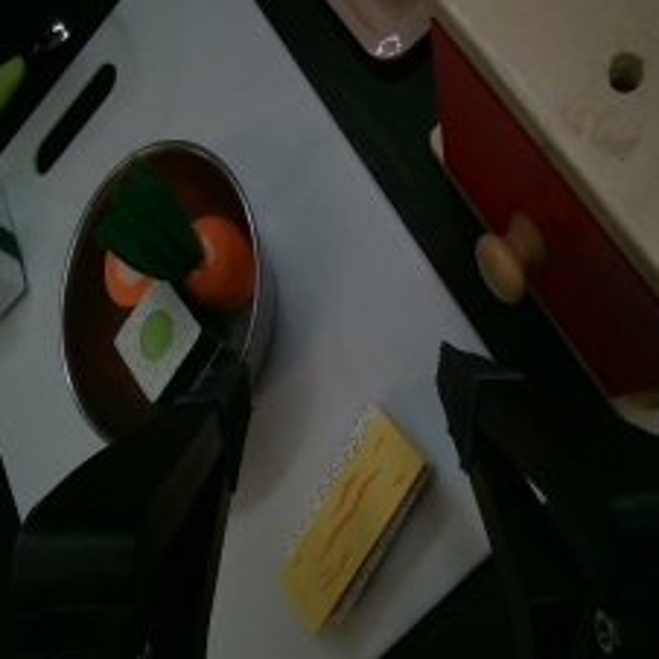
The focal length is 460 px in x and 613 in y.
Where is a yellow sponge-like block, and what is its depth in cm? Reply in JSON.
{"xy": [357, 520], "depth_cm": 19.5}
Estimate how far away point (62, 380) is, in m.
0.287
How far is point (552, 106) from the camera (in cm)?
12.4
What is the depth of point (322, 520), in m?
0.199
